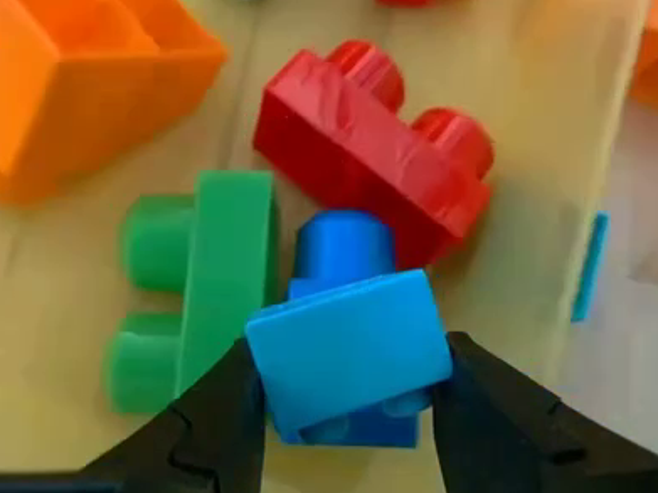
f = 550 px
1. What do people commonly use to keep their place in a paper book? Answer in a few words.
A bookmark
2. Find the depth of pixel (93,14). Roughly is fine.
5 inches
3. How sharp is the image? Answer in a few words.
Somewhat soft and blurry
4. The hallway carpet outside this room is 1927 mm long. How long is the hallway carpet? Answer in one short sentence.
The hallway carpet is 1927 mm long.
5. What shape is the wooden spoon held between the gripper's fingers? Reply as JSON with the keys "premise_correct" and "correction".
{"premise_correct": false, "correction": "The gripper is holding a light blue block, not a wooden spoon."}
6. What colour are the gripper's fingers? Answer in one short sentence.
The gripper's fingers are black.
